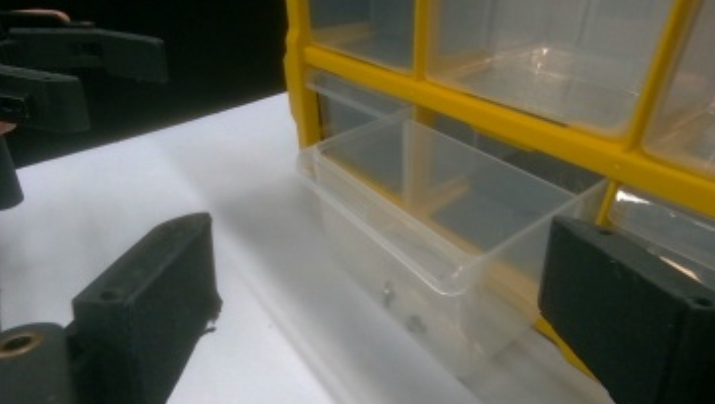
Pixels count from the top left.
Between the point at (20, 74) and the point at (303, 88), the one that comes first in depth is the point at (20, 74).
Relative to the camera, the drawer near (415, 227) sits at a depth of 17.2cm.
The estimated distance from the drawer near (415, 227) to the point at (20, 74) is 18.1cm.
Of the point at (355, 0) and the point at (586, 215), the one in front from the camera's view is the point at (586, 215).
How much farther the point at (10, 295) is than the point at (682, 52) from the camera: 12.9cm.
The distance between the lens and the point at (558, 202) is 20.1cm.
